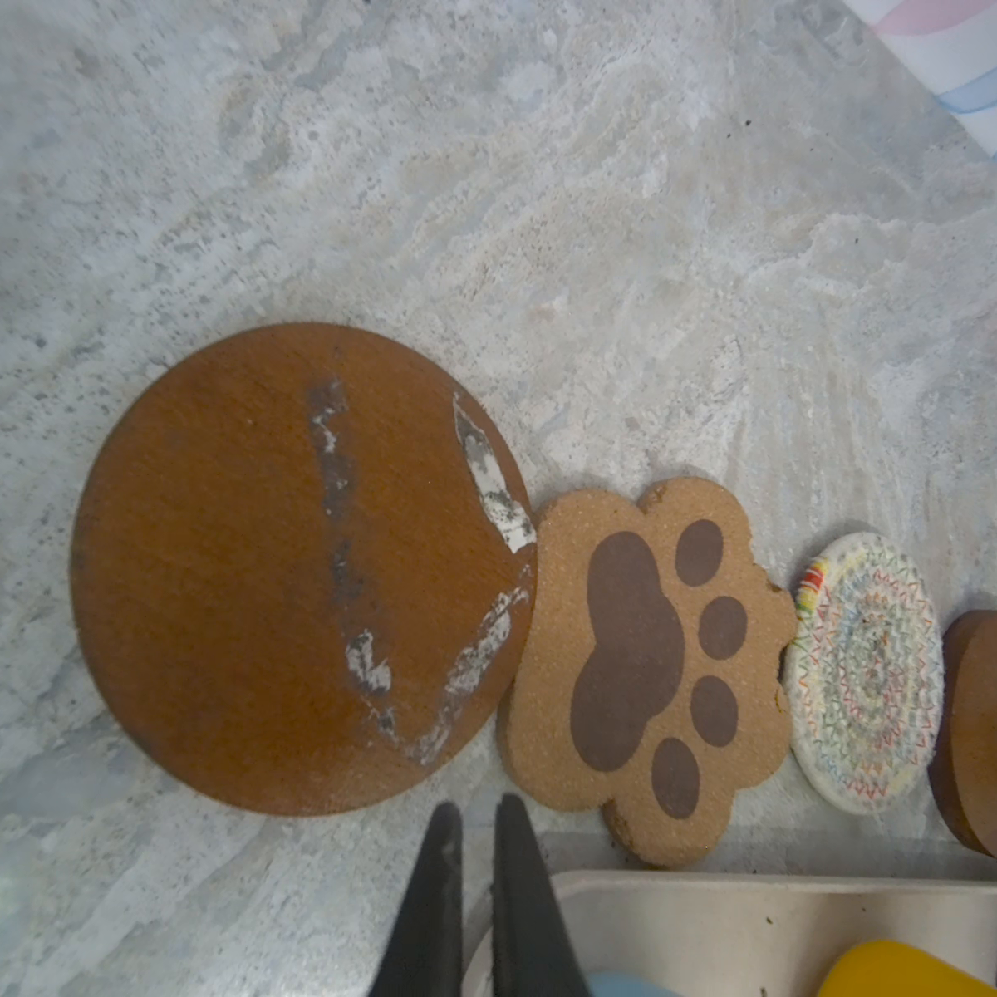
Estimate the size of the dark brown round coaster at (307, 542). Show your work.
Actual size ≈ 10.7 cm
Opposite edges: (71, 569), (533, 569)
Apparent size = 533 − 71 = 462 px
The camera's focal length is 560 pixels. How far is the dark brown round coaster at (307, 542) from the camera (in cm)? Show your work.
Depth = focal length × actual size / apparent size = 560 × 10.7 / 462 = 13.0 cm
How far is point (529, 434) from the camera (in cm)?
17.4
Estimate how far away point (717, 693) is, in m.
0.191
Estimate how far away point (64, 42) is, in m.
0.127
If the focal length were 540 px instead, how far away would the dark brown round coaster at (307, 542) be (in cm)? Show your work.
Depth = focal length × actual size / apparent size = 540 × 10.7 / 462 = 12.5 cm
